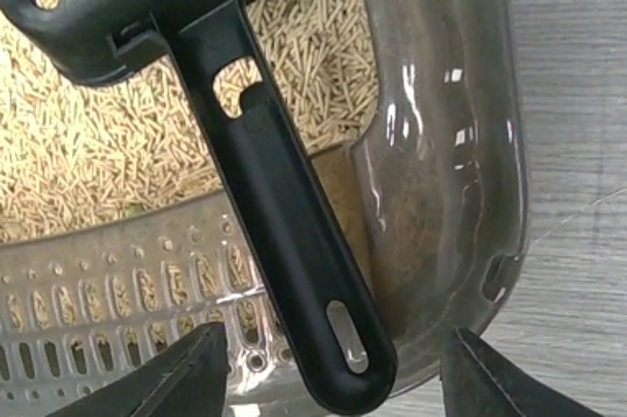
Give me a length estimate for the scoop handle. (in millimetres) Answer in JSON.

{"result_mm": 102}

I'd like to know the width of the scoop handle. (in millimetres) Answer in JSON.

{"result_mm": 21}

